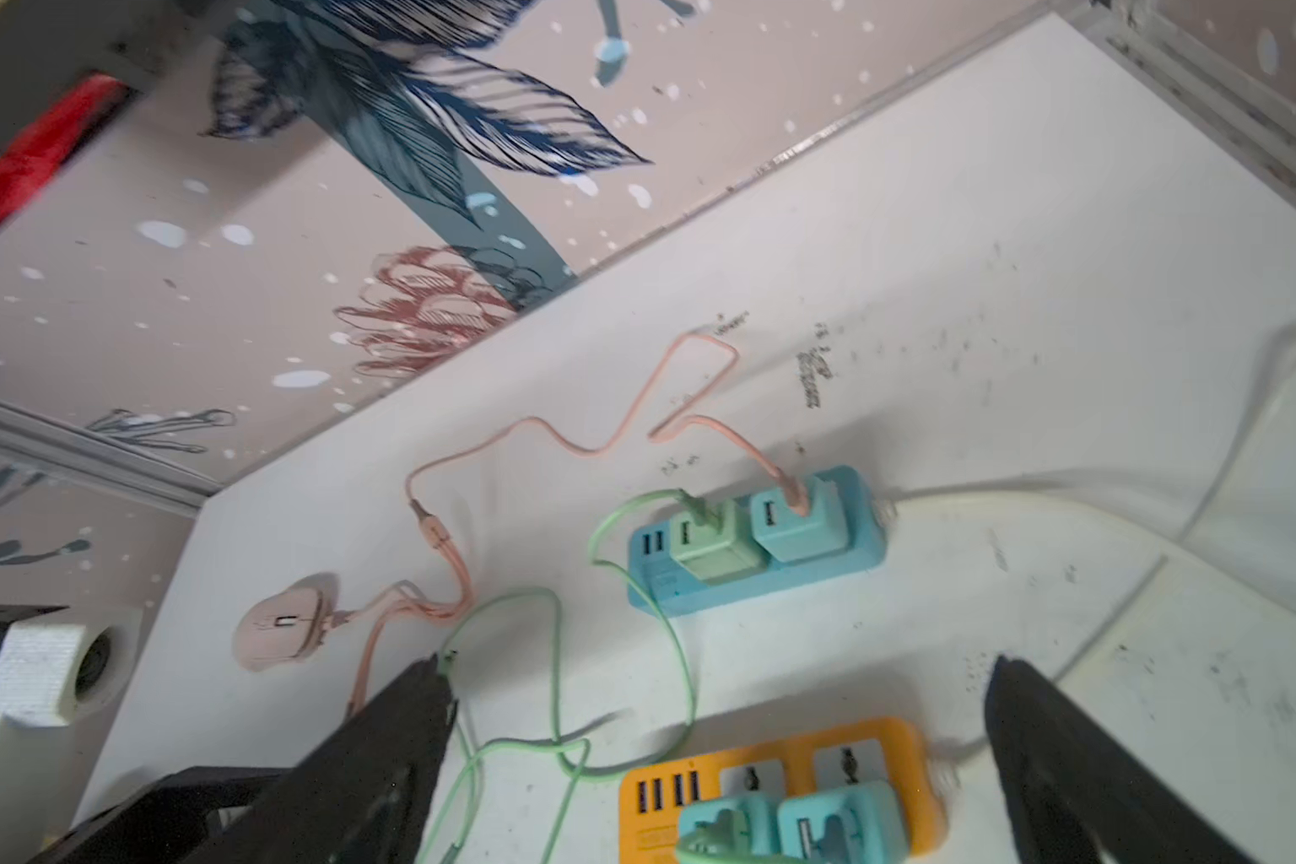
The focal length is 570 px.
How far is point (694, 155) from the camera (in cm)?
56.8
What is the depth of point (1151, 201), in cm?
35.6
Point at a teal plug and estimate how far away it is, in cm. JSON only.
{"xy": [793, 535], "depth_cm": 28.4}
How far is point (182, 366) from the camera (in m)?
0.65
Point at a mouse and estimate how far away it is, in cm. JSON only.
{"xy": [281, 630], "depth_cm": 50.1}
